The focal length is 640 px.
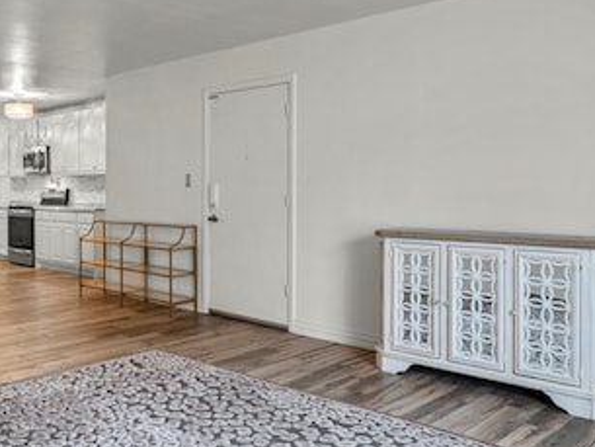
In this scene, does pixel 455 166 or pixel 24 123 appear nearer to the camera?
pixel 455 166

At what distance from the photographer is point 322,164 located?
5020mm

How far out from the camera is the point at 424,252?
4160mm

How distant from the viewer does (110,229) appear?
6849 millimetres

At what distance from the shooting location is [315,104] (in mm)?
5037

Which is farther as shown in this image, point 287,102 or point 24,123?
point 24,123

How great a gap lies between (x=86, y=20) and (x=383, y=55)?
2.13m

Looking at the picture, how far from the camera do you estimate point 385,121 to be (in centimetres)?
470

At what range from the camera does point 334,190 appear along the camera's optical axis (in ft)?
16.3

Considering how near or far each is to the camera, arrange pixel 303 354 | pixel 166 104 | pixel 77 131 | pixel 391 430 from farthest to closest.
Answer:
1. pixel 77 131
2. pixel 166 104
3. pixel 303 354
4. pixel 391 430

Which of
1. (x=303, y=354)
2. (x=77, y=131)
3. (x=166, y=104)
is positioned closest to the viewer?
(x=303, y=354)

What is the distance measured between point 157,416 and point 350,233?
7.25 feet

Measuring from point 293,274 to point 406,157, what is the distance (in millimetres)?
1338

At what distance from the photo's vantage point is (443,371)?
4334 mm

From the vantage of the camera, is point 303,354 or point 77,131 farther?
point 77,131

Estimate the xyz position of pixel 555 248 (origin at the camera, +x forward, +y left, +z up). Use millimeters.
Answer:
(3689, -1333, -129)

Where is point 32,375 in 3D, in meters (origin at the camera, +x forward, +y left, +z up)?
(3.83, 1.67, -0.96)

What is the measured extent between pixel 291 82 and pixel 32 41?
2.13 meters

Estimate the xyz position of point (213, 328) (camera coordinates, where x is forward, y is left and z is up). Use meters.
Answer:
(5.35, 0.72, -0.89)

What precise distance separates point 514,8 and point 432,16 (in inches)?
20.6

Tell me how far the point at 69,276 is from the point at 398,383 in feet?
17.8

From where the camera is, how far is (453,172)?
4413 mm

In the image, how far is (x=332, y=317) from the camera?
5057mm
